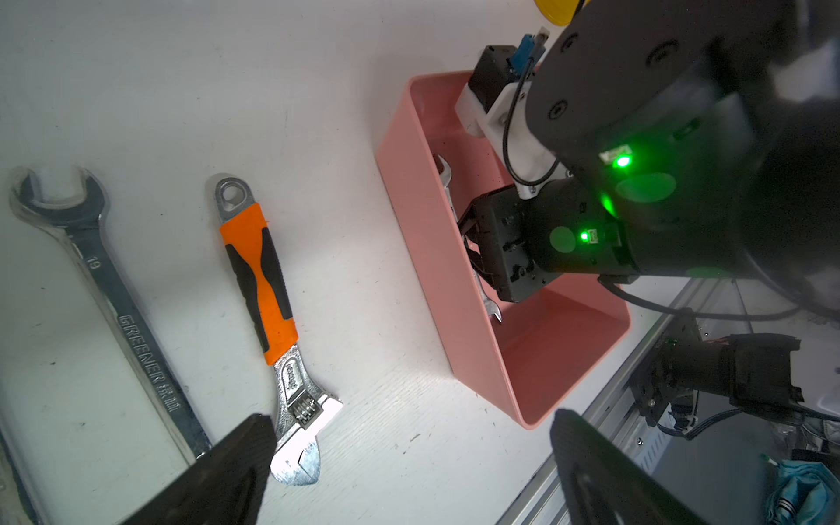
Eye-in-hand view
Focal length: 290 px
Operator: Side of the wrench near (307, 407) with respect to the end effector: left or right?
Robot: left
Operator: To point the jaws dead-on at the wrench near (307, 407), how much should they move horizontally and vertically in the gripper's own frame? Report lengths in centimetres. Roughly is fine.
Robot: 7 to the left, 9 down
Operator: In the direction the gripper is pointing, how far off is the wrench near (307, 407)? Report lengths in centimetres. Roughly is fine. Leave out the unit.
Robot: 8
